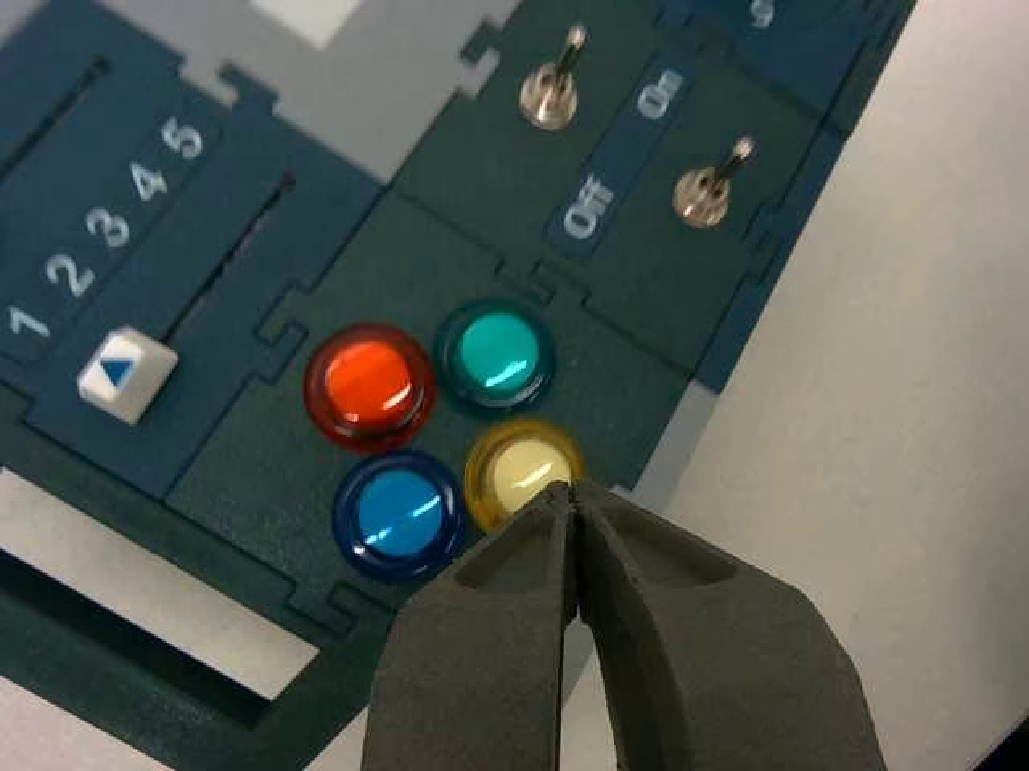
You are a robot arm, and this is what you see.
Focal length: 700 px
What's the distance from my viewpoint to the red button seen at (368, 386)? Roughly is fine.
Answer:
17 cm
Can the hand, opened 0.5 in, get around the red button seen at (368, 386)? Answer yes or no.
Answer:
no
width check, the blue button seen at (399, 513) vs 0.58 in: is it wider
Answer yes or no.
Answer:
yes
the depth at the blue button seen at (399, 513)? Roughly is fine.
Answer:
17 cm
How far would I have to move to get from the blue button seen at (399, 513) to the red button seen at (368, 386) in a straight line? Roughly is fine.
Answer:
3 cm
